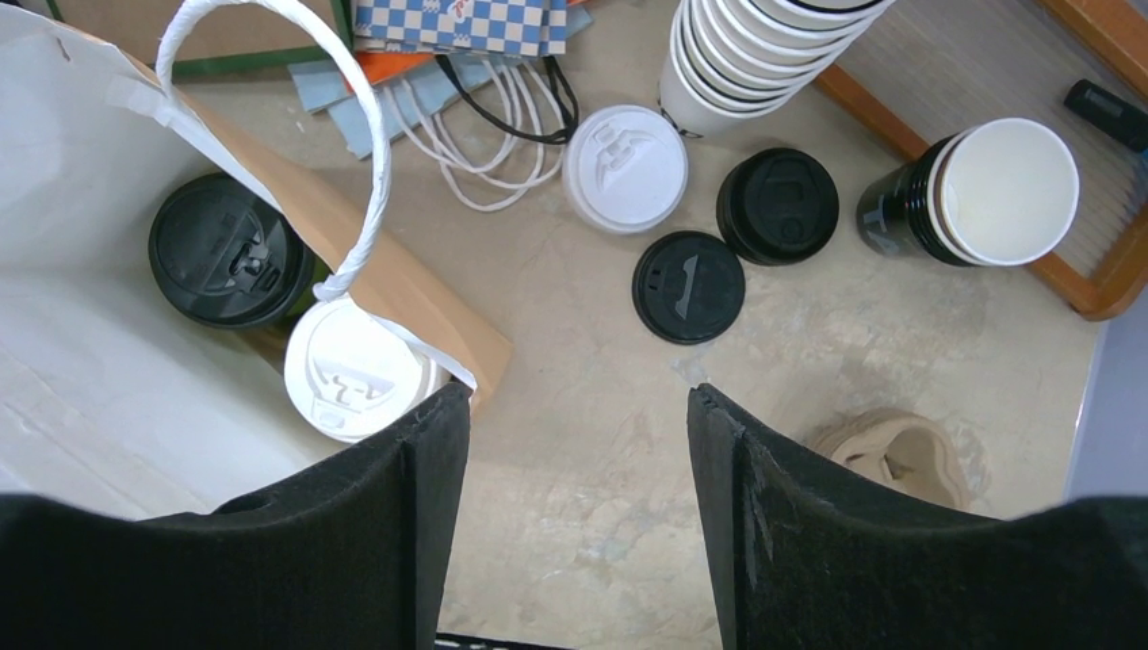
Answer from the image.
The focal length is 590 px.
**I want the one farther from the camera, the black lid at pixel (687, 274) or the white bag handle at pixel (344, 61).**
black lid

**I need the width of the black lid at pixel (687, 274). Give it in mm. No need to be exact.**
89

**Is the white lid at pixel (627, 165)'s width under 41 mm? Answer yes or no.**
No

